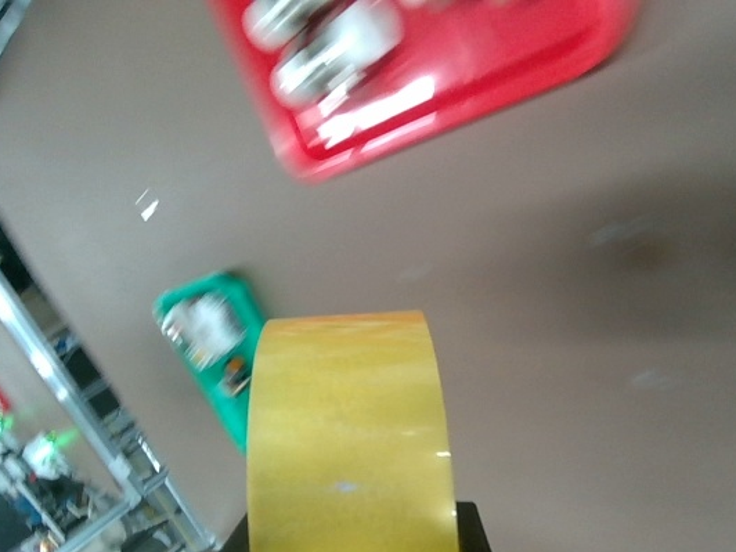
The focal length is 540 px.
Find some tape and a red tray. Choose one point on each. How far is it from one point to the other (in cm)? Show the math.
Tape: at (350, 480), depth ≈ 12.6 cm
Red tray: at (471, 58), depth ≈ 39.1 cm
Gap across the image ≈ 24.5 cm
Depth gap = 39.1 − 12.6 = 26.5 cm
Total distance = √(gap across the image² + depth gap²) = √(24.5² + 26.5²) = 36.1 cm
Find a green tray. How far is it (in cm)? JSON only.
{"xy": [230, 408], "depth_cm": 94.5}
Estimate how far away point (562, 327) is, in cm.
46.8
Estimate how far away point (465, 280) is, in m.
0.51
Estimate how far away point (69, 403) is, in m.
1.92
